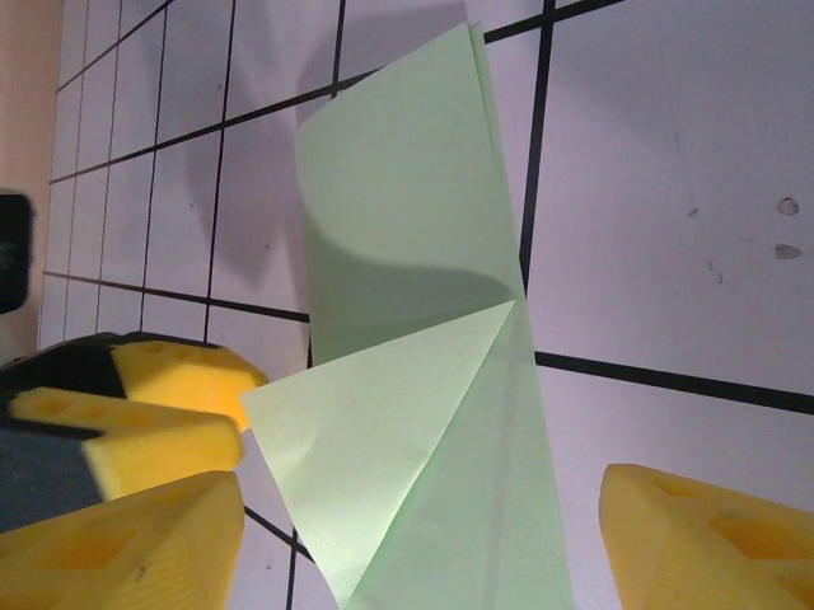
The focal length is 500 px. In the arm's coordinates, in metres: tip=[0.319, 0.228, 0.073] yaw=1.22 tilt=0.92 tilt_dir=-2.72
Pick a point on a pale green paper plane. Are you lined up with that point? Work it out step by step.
Pale green paper plane: at (405, 447)
Where the gripper would land, going straight down: (568, 455)
Error right in the picture: about -0.058 m
Error up in the picture: about -0.002 m
Picture right, in the arm's axes = (cos(yaw), sin(yaw)) = (cos(1.22), sin(1.22)) = (0.344, 0.939)
Picture up, in the arm's axes = (-sin(yaw), cos(yaw)) = (-0.939, 0.344)
Move = error right * picture right + error up * picture up = -0.058 * (0.344, 0.939) + (-0.002) * (-0.939, 0.344) = (-0.018, -0.055) m
Target = tip + move = (0.319, 0.228) + (-0.018, -0.055) = (0.301, 0.173) m
Length of the move = sqrt((-0.018)^2 + (-0.055)^2) = 0.058 m
Lined up (within 0.02 m)? 0.058 >= 0.02, so no
